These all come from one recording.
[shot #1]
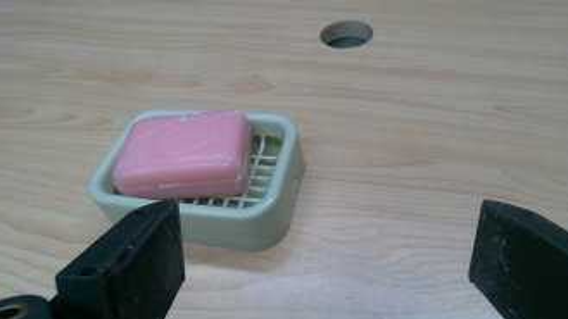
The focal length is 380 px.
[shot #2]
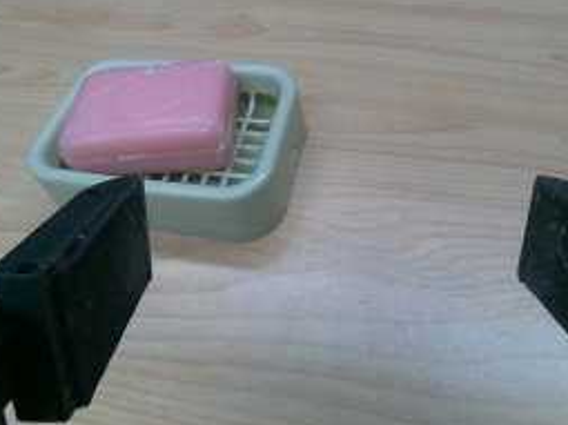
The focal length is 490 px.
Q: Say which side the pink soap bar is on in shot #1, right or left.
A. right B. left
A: B. left
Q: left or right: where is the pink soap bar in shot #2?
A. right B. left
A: B. left
